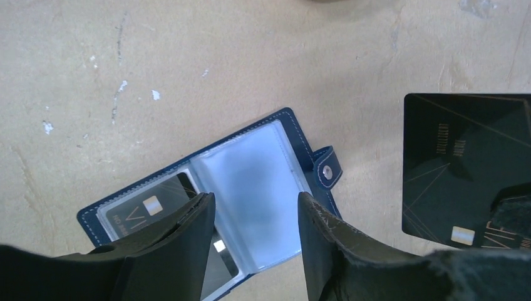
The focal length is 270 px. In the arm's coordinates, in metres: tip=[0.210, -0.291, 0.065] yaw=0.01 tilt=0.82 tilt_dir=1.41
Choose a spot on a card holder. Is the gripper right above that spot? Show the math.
Card holder: pixel (258, 166)
Spot straight below the gripper: (247, 187)
Gap right in the picture: about 0.008 m
Gap up in the picture: about 0.015 m
Picture right, in the arm's axes = (cos(yaw), sin(yaw)) = (cos(0.01), sin(0.01)) = (1.000, 0.010)
Picture up, in the arm's axes = (-sin(yaw), cos(yaw)) = (-0.010, 1.000)
Move = gap right * picture right + gap up * picture up = 0.008 * (1.000, 0.010) + 0.015 * (-0.010, 1.000) = (0.008, 0.015) m
Goal = tip + move = (0.210, -0.291) + (0.008, 0.015) = (0.218, -0.276) m
Length of the move = sqrt(0.008^2 + 0.015^2) = 0.017 m
Lined up (within 0.02 m)? 0.017 < 0.02, so yes
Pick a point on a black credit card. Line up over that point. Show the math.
Black credit card: pixel (467, 131)
Spot straight below the gripper: (247, 187)
Gap right in the picture: about 0.083 m
Gap up in the picture: about 0.036 m
Picture right, in the arm's axes = (cos(yaw), sin(yaw)) = (cos(0.01), sin(0.01)) = (1.000, 0.010)
Picture up, in the arm's axes = (-sin(yaw), cos(yaw)) = (-0.010, 1.000)
Move = gap right * picture right + gap up * picture up = 0.083 * (1.000, 0.010) + 0.036 * (-0.010, 1.000) = (0.083, 0.037) m
Goal = tip + move = (0.210, -0.291) + (0.083, 0.037) = (0.293, -0.254) m
Length of the move = sqrt(0.083^2 + 0.037^2) = 0.091 m
Already lined up (within 0.02 m)? 0.091 >= 0.02, so no
